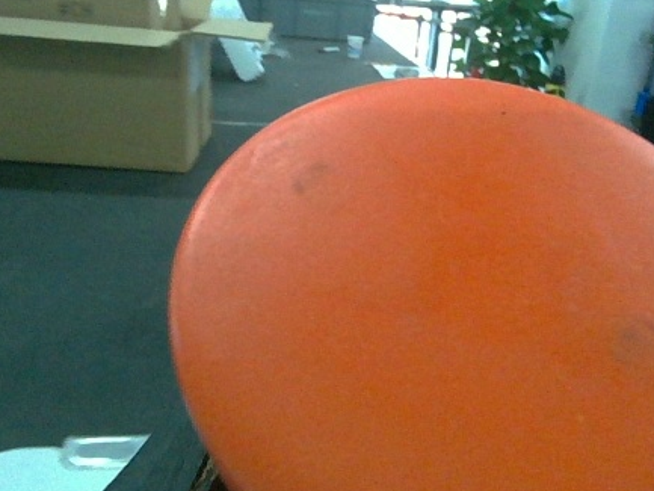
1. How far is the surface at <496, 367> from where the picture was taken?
Looks like 61 millimeters.
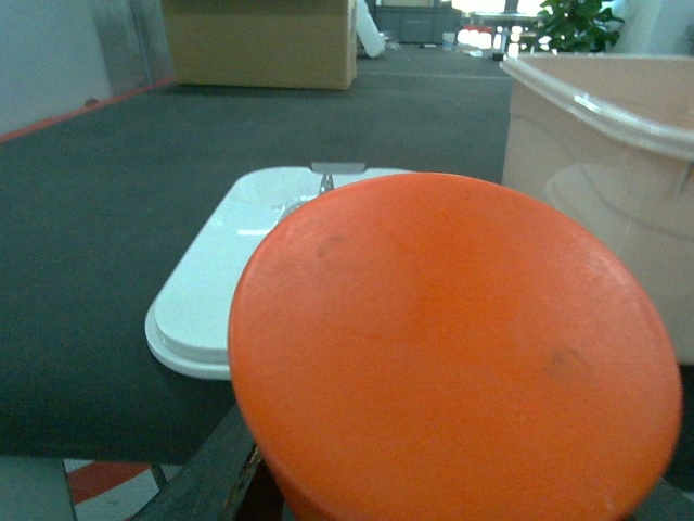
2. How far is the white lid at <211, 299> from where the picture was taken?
Looks like 316 millimeters.
